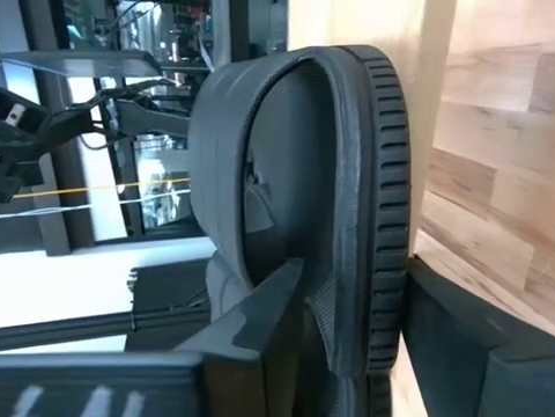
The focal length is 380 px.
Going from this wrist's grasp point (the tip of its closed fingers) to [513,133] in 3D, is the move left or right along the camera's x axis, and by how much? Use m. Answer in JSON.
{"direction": "right", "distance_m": 0.142}

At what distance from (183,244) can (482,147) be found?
373.7 centimetres

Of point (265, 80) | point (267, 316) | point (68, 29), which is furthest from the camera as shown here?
point (68, 29)

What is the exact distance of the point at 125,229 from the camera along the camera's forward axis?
12.705 ft

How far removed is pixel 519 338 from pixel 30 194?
4061 mm

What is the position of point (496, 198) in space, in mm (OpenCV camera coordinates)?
(164, -7, 264)

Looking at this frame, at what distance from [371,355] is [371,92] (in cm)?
6.6

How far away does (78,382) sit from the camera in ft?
0.12

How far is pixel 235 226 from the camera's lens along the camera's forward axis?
123mm

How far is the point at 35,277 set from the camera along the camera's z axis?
3.64m

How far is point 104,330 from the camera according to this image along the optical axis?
758 millimetres

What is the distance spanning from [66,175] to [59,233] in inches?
21.77

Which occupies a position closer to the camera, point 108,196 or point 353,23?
point 353,23

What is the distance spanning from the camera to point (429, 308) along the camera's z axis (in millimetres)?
77

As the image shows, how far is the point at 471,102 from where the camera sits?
286mm

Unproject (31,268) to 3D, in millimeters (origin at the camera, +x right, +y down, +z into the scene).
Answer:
(-2238, 547, 3678)

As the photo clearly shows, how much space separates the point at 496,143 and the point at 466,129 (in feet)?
0.12

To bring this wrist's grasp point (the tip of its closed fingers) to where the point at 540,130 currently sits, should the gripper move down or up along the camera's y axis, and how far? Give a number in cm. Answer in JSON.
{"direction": "up", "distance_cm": 6.9}

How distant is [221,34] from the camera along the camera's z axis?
1.03 metres

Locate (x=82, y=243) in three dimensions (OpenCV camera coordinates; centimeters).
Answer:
(-185.8, 33.9, 381.3)

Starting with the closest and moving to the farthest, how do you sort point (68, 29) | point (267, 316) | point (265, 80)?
point (267, 316)
point (265, 80)
point (68, 29)

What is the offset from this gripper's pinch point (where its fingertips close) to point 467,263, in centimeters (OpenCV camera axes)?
(13.8, 2.8, 19.4)

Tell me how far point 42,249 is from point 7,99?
384.5cm

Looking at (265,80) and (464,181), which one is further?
(464,181)

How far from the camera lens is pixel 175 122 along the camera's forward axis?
0.74 m

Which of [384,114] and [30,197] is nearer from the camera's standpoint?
[384,114]

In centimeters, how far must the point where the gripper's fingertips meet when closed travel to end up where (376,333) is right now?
2.0
